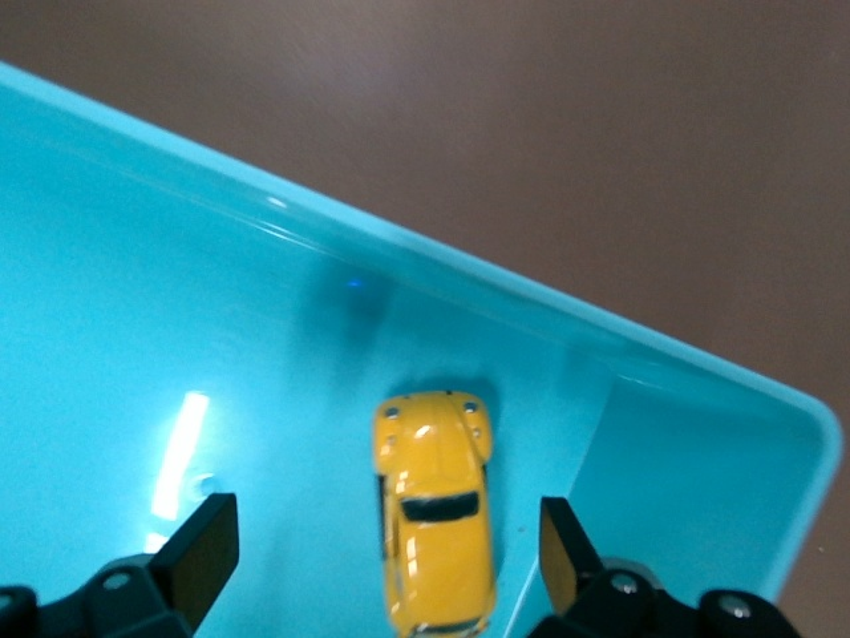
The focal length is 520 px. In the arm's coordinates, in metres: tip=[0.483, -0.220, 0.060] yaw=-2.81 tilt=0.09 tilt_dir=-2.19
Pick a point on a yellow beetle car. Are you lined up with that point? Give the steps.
Yellow beetle car: pixel (434, 511)
Going straight down, the gripper lands at: (392, 465)
Gap right in the picture ≈ 0.016 m
Gap up in the picture ≈ -0.017 m
Picture right, in the arm's axes = (cos(yaw), sin(yaw)) = (cos(-2.81), sin(-2.81)) = (-0.946, -0.326)
Picture up, in the arm's axes = (-sin(yaw), cos(yaw)) = (0.326, -0.946)
Move = gap right * picture right + gap up * picture up = 0.016 * (-0.946, -0.326) + (-0.017) * (0.326, -0.946) = (-0.021, 0.011) m
Goal = tip + move = (0.483, -0.220) + (-0.021, 0.011) = (0.462, -0.209) m
Length of the move = sqrt((-0.021)^2 + 0.011^2) = 0.024 m
Lined up (within 0.02 m)? 0.024 >= 0.02, so no
